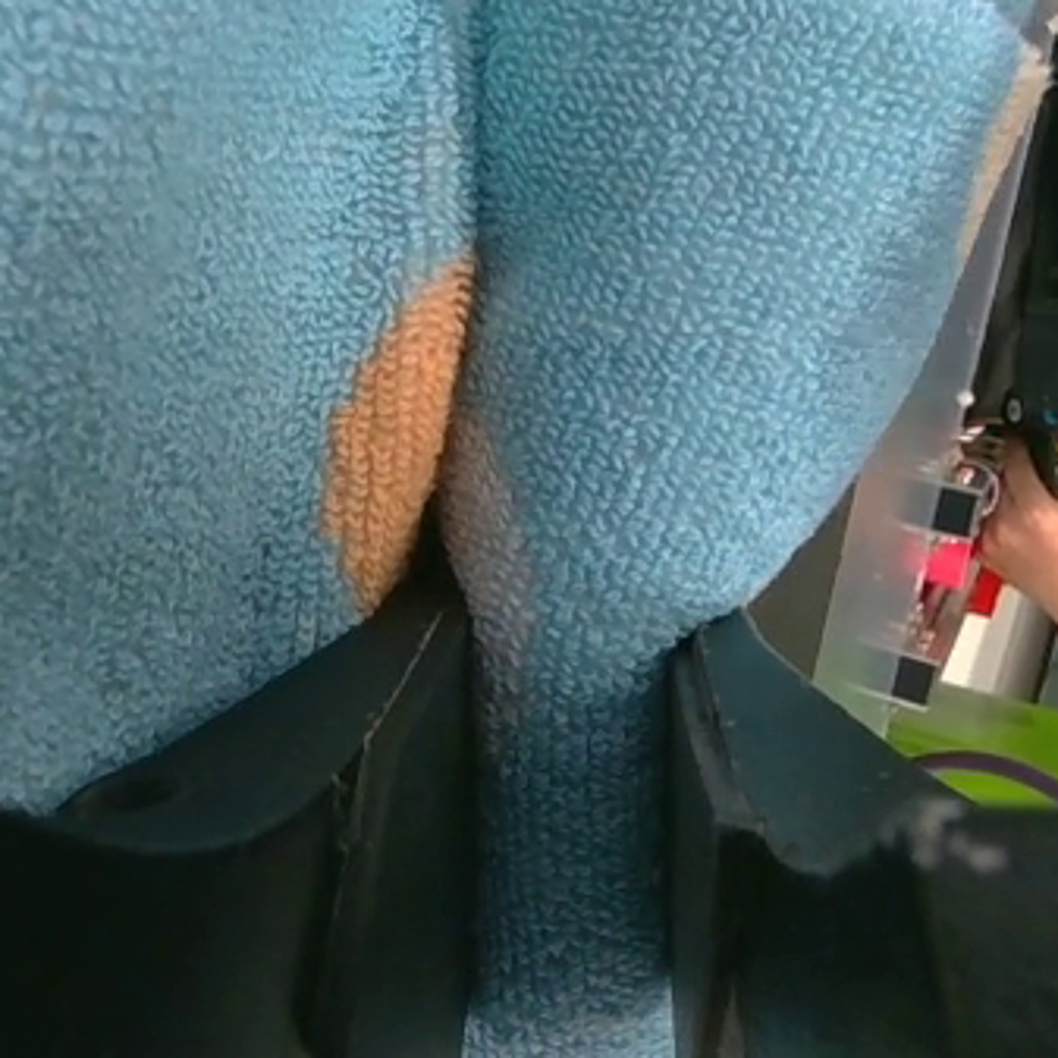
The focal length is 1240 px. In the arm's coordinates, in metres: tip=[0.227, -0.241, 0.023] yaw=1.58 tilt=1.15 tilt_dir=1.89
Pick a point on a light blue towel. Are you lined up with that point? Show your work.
Light blue towel: at (654, 224)
Spot straight below the gripper: (508, 546)
Gap right in the image ≈ -0.004 m
Gap up in the image ≈ 0.049 m
Image right, in the arm's axes = (cos(yaw), sin(yaw)) = (cos(1.58), sin(1.58)) = (-0.009, 1.000)
Image up, in the arm's axes = (-sin(yaw), cos(yaw)) = (-1.000, -0.009)
Move = gap right × image right + gap up × image up = -0.004 × (-0.009, 1.000) + 0.049 × (-1.000, -0.009) = (-0.049, -0.004) m
New position = tip + move = (0.227, -0.241) + (-0.049, -0.004) = (0.178, -0.245) m
Distance to move = √((-0.049)² + (-0.004)²) = 0.049 m
Lined up (within 0.02 m)? 0.049 ≥ 0.02, so no
